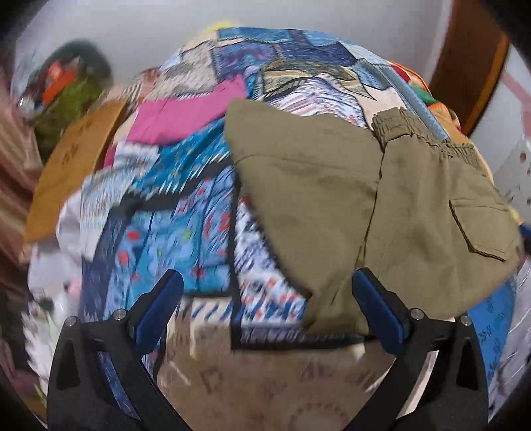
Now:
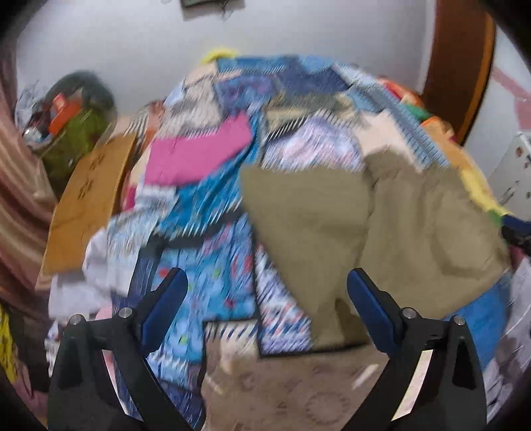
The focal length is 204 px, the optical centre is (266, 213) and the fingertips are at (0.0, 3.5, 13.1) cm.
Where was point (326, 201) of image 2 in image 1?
[331, 149]
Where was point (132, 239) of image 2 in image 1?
[104, 198]
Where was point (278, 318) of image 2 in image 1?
[260, 296]
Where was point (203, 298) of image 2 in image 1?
[168, 264]
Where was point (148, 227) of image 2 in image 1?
[123, 186]
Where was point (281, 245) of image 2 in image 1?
[270, 197]
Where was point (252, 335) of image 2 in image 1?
[226, 316]
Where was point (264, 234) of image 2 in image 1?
[250, 183]
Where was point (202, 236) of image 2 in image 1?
[179, 196]
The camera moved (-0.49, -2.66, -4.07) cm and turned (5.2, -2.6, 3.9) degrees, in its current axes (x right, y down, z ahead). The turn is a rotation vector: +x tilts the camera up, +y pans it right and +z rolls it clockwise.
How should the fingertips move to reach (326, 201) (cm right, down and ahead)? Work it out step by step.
Same point in image 1: (331, 149)
Lens distortion: too large to triangulate
Estimated depth: about 19.3 cm
Right of the camera: about 5.9 cm
Down from the camera: about -1.2 cm
Offset = (right, down, depth) - fingertips = (5.9, -1.2, 19.3) - (0.0, 3.5, 13.1) = (5.9, -4.7, 6.2) cm
Between the fingers? no
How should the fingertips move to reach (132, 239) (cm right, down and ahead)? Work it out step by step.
Same point in image 1: (104, 198)
Lens distortion: too large to triangulate
Estimated depth: about 27.4 cm
Right of the camera: about -21.5 cm
Down from the camera: about 4.2 cm
Offset = (right, down, depth) - fingertips = (-21.5, 4.2, 27.4) - (0.0, 3.5, 13.1) = (-21.5, 0.7, 14.3) cm
Between the fingers? no
